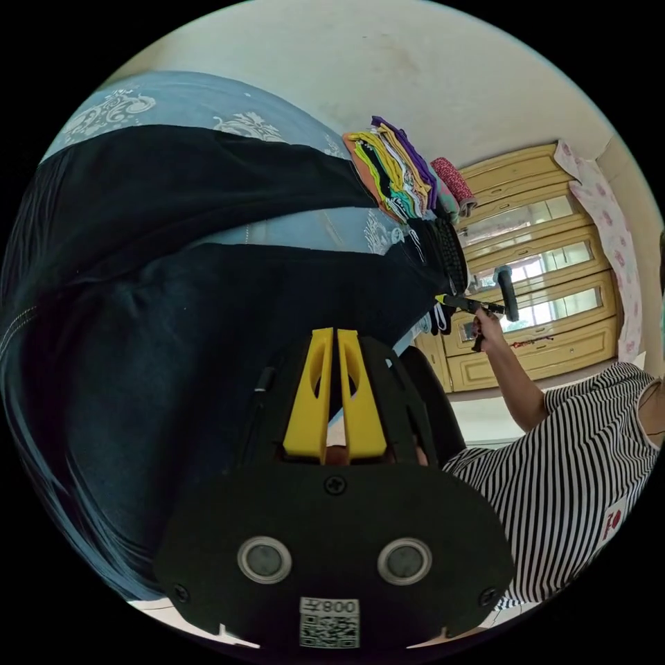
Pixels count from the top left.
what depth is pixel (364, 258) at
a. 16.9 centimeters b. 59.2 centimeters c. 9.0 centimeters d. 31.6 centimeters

b

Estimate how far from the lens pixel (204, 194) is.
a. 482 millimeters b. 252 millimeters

b

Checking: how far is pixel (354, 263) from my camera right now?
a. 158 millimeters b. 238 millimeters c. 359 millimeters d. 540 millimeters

d

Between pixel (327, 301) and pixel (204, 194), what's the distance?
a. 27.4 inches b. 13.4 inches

b

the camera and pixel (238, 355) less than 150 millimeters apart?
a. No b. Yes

a

